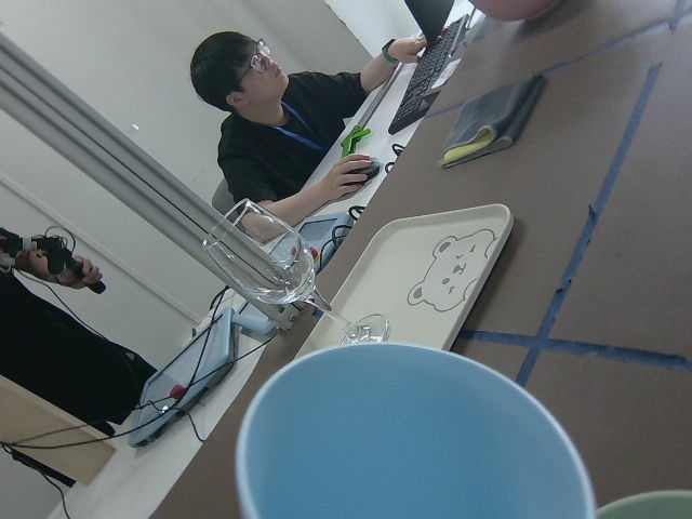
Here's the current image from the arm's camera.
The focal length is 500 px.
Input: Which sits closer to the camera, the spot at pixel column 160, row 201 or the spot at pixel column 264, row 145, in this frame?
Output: spot at pixel column 160, row 201
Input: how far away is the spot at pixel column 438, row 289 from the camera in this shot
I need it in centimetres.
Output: 51.1
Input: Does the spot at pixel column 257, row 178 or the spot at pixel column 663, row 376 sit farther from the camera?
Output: spot at pixel column 257, row 178
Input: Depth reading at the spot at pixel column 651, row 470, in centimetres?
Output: 27.1
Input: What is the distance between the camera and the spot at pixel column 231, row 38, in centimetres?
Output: 128.3
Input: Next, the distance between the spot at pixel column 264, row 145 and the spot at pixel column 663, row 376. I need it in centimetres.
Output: 129.8
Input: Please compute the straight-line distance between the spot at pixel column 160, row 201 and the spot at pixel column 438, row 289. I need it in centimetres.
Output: 34.2
